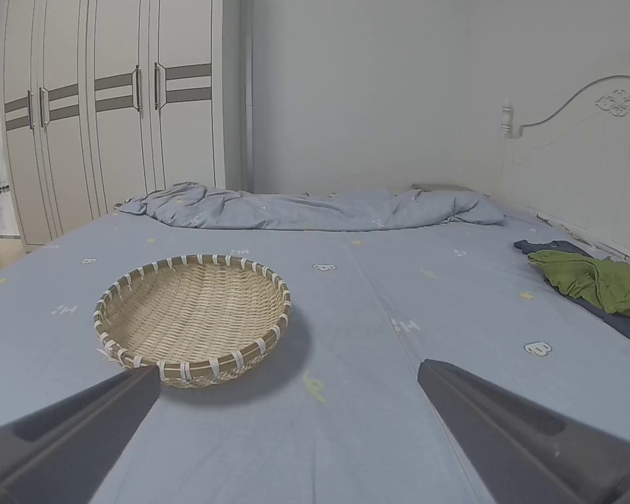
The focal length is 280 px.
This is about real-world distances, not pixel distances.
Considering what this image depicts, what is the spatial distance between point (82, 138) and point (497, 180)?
237.1 cm

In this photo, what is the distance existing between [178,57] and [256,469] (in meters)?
1.566

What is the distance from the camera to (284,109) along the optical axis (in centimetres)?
170.1

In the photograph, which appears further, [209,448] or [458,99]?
[458,99]

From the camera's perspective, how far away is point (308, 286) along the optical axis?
1.861 ft

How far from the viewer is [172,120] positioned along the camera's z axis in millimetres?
1214

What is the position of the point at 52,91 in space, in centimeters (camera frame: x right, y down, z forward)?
(-148.0, -89.6, 104.0)

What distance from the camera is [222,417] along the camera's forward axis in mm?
278

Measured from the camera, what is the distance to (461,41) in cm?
158.0

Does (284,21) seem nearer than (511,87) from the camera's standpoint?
No

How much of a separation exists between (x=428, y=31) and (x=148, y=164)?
199.7 cm

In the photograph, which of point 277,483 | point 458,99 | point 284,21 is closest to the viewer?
point 277,483

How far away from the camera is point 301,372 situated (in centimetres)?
35.5

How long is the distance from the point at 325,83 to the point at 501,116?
1106 mm

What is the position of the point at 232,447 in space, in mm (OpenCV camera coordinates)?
(-79, 200, 247)

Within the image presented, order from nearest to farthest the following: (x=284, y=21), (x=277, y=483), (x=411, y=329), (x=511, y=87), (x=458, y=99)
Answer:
(x=277, y=483) < (x=411, y=329) < (x=511, y=87) < (x=284, y=21) < (x=458, y=99)

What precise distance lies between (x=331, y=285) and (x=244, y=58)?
1677 millimetres

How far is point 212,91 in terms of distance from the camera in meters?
1.182

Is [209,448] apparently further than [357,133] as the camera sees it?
No

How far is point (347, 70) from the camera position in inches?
64.30

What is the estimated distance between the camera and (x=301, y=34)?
151.7cm

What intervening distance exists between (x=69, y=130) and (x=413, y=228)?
1829 millimetres

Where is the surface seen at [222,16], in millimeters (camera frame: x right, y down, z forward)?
(-428, -1140, 1051)
